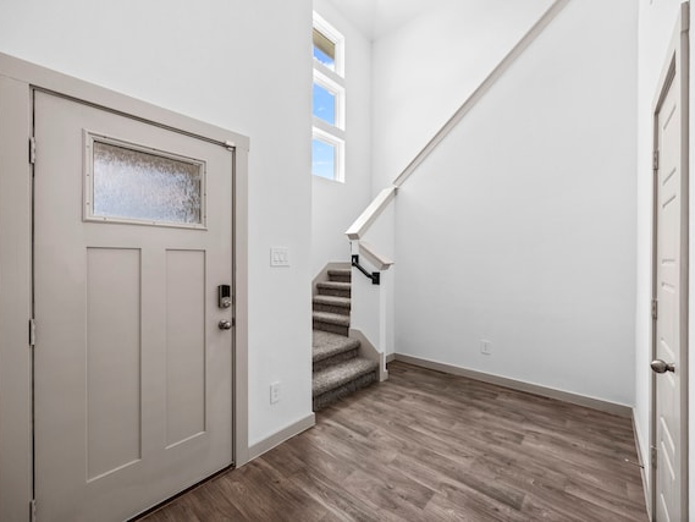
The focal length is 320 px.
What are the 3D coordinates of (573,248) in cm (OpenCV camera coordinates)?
(196, -11, 288)

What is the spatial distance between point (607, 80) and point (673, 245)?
2349 mm

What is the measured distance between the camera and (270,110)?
2.15 metres

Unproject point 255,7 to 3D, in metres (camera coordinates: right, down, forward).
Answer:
(-0.59, -1.61, 2.03)

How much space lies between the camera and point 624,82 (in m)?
2.69

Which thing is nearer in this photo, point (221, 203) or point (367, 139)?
point (221, 203)

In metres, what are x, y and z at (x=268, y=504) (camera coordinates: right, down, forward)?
(-0.41, 1.25, 1.65)

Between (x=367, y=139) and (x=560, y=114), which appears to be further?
(x=367, y=139)

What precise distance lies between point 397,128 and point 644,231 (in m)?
3.83

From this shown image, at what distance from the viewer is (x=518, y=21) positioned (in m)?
4.03

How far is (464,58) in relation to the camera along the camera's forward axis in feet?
14.6

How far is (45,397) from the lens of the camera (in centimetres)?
129

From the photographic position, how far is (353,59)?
5112 mm

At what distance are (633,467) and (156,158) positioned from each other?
3235mm

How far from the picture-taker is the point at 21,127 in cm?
120

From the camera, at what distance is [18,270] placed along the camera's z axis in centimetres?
121

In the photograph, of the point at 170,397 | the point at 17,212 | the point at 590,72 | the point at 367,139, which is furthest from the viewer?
the point at 367,139

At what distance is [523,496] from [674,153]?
1.72m

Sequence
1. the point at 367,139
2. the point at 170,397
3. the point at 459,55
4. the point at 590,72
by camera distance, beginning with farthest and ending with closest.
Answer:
1. the point at 367,139
2. the point at 459,55
3. the point at 590,72
4. the point at 170,397

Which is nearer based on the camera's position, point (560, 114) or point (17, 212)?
point (17, 212)

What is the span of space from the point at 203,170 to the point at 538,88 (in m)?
3.11

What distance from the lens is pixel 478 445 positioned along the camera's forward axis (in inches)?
86.2

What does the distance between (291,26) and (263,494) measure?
9.73 feet
